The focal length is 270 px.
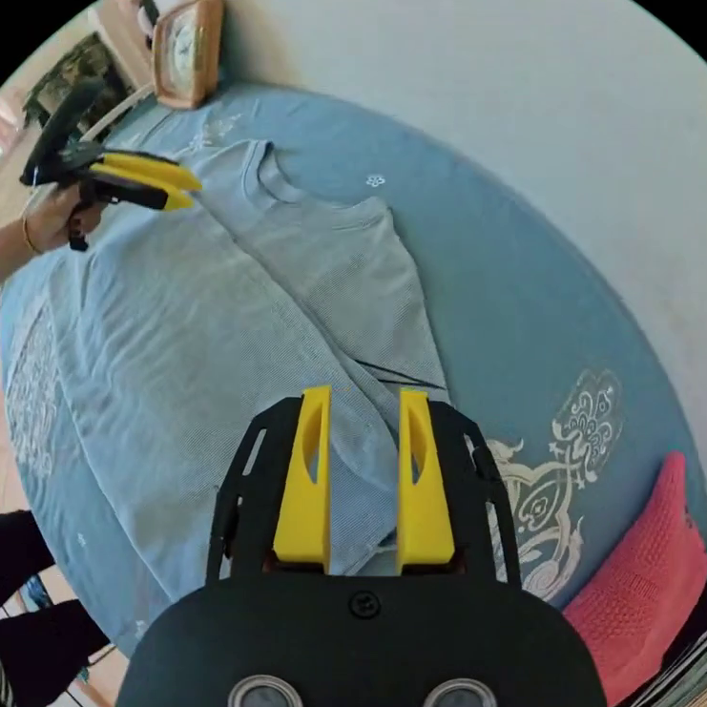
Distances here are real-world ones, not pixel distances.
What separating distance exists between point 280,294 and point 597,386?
0.428 metres

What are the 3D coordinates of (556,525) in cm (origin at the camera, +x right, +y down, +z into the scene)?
(26.0, 20.8, 22.9)

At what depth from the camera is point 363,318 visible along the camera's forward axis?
0.967 ft

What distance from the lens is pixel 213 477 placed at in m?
0.254

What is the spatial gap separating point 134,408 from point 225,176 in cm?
38.2

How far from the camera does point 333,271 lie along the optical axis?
1.025ft

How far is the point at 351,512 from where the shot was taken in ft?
0.794

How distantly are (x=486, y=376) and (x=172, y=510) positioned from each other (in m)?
0.403

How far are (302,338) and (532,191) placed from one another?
41.5cm

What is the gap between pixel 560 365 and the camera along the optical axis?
0.901 ft

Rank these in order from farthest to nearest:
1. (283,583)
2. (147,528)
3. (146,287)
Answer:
1. (146,287)
2. (147,528)
3. (283,583)

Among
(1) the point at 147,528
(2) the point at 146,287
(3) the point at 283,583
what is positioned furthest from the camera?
(2) the point at 146,287

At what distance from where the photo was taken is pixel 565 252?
31.0 cm

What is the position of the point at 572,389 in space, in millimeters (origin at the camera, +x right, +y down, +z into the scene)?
(278, 35, 267)

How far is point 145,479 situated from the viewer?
24.9 centimetres

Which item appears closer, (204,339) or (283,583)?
(283,583)

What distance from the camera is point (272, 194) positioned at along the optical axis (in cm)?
35.5

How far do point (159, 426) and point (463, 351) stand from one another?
1.216 feet

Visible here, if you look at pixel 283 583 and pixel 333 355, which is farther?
pixel 333 355

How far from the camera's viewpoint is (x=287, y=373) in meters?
0.287

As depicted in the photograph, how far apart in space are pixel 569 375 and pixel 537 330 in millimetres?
72

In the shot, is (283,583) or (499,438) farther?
(499,438)

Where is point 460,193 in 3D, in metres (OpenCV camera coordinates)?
(0.149, -0.238, 0.337)
